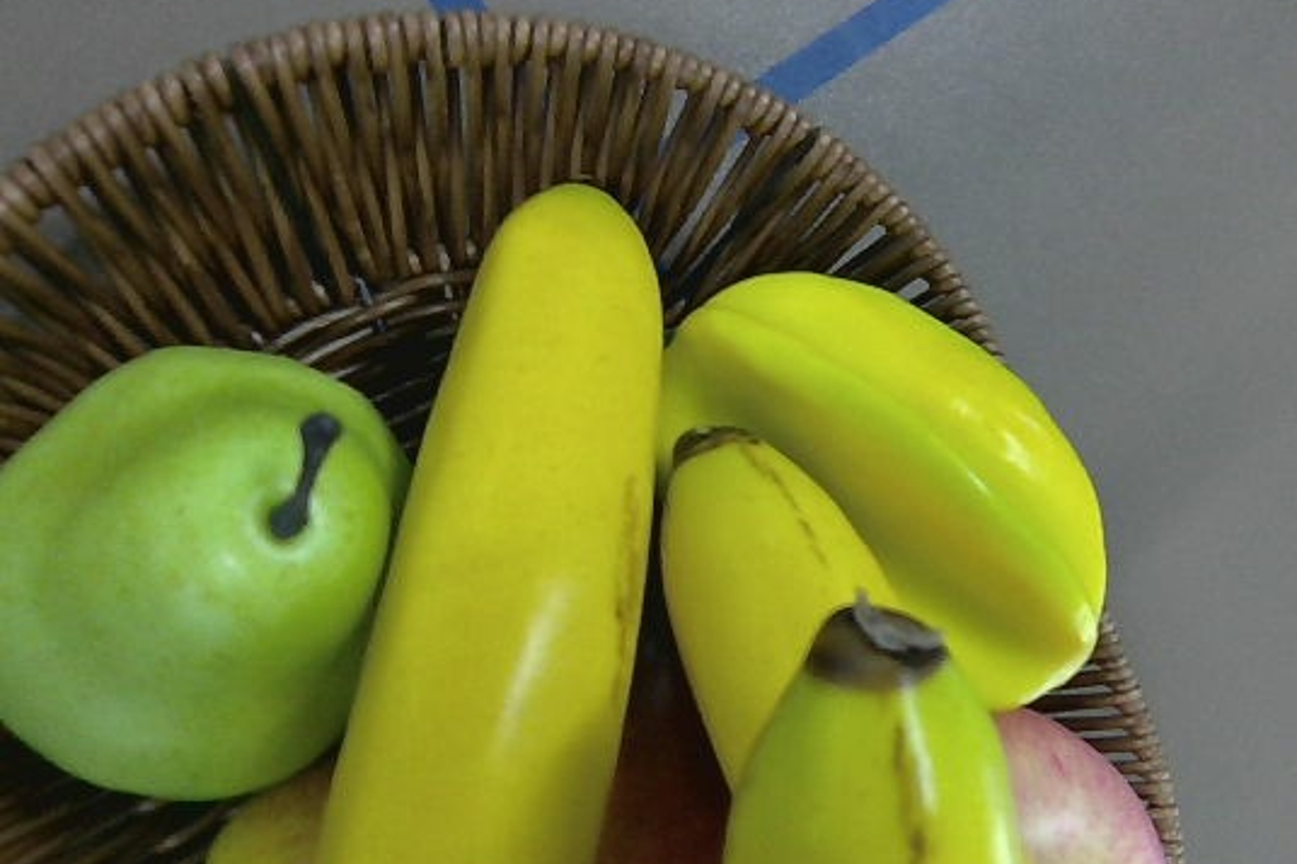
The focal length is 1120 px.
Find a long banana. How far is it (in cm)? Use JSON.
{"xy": [480, 744], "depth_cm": 15.0}
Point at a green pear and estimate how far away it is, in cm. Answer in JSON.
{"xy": [202, 514], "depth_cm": 15.5}
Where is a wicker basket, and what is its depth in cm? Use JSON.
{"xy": [298, 194], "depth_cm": 21.0}
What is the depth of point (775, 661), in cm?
15.2
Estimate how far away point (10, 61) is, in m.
0.215
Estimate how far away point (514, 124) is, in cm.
22.1
